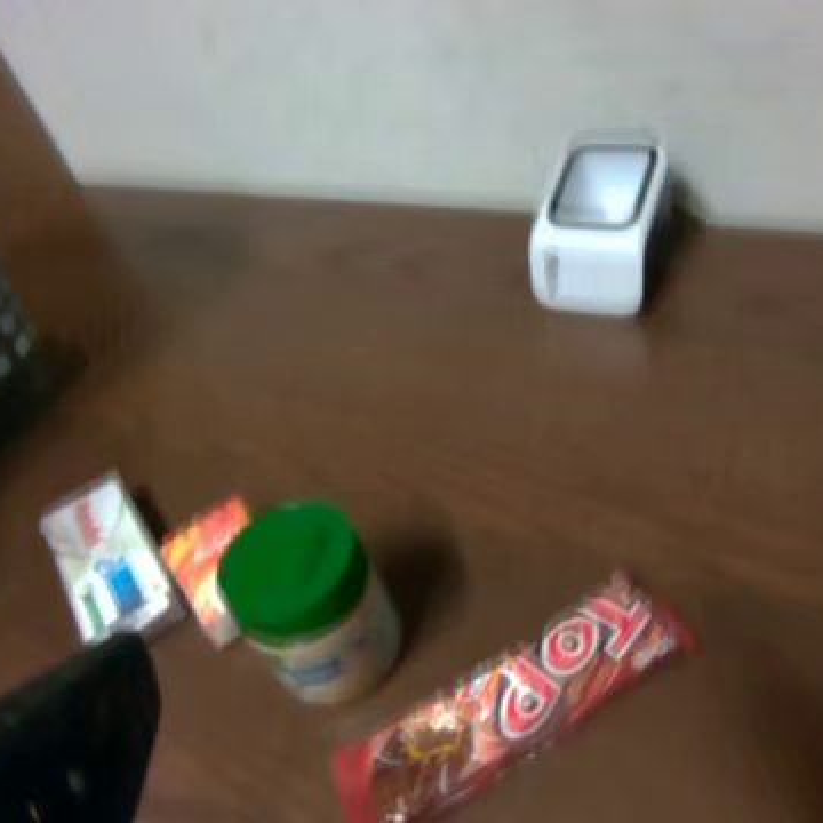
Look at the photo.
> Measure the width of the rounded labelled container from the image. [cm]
5.9
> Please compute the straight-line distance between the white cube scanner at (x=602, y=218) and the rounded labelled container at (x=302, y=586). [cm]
32.6
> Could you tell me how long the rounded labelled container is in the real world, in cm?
9.9
